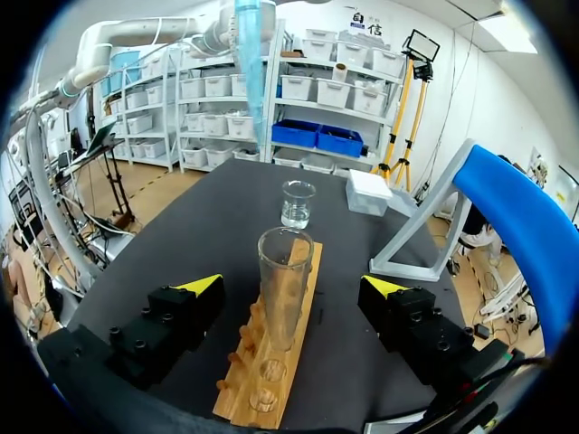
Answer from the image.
range to the spot at (315, 265) (cm) = 21
real distance the spot at (347, 134) to the spot at (189, 178) (cm) = 196
viewer distance to the spot at (400, 142) (cm) = 191
Euclidean distance the spot at (282, 124) to the spot at (400, 142) (cm) = 139
nearer the camera, the spot at (189, 178) or the spot at (408, 127) = spot at (408, 127)
the spot at (315, 265) to the spot at (408, 127) dist (cm) = 231
